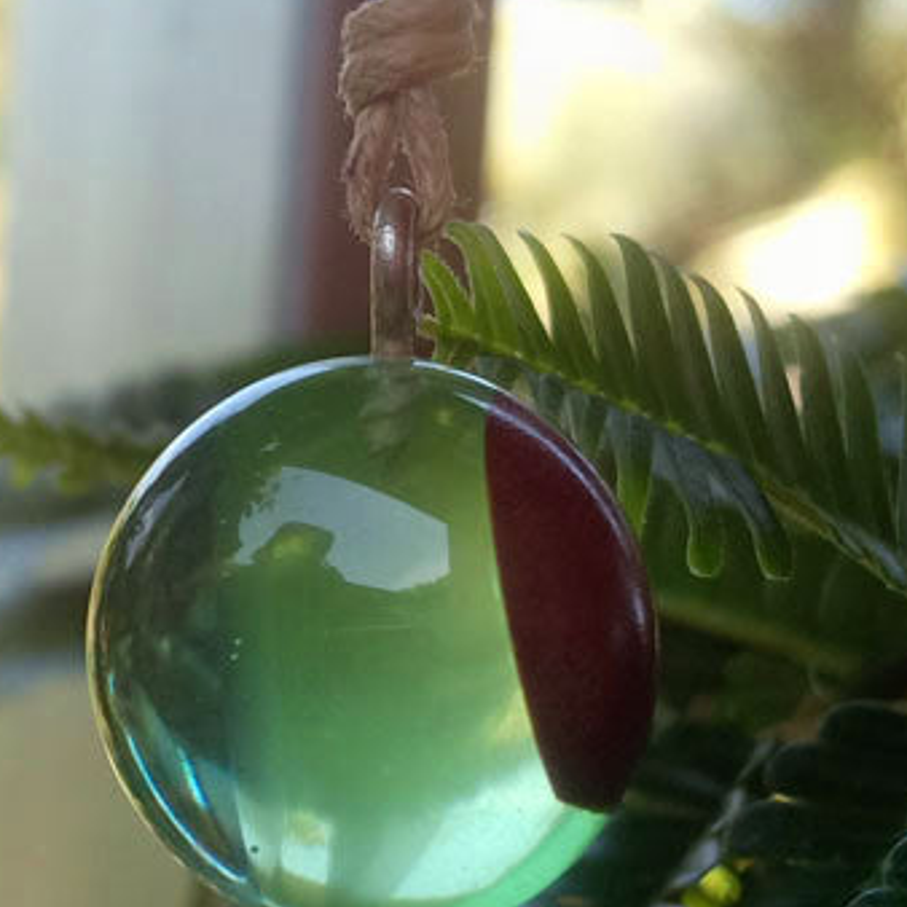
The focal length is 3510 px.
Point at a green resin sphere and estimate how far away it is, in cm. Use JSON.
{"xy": [374, 653], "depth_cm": 14.7}
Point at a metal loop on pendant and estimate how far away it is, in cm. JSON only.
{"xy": [395, 277], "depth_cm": 16.1}
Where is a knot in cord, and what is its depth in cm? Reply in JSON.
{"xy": [403, 95], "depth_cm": 15.9}
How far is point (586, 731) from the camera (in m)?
0.149
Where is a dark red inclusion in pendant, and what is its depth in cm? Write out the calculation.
Position in the image: (570, 610)
Opposite edges: (527, 411), (613, 803)
Apparent span = √((613 - 527)² + (803 - 411)²) = 401 px
True span ≈ 1.7 cm
Depth = focal length · true span / apparent span = 3510 · 1.7 / 401 = 14.9 cm
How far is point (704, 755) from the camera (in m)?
0.177
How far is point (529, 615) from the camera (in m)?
0.148
